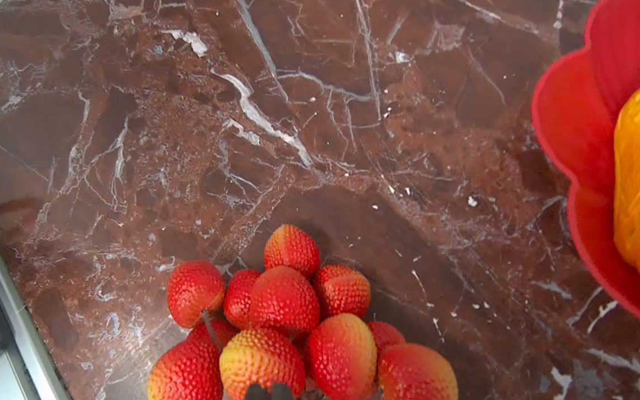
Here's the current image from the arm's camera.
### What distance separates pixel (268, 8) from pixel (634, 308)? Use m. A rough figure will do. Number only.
0.32

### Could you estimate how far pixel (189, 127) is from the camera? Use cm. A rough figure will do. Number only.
31

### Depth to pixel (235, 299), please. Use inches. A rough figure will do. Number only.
9

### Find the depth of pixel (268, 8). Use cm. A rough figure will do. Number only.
35

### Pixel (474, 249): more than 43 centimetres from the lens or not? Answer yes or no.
no

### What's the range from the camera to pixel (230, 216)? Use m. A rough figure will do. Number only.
0.28

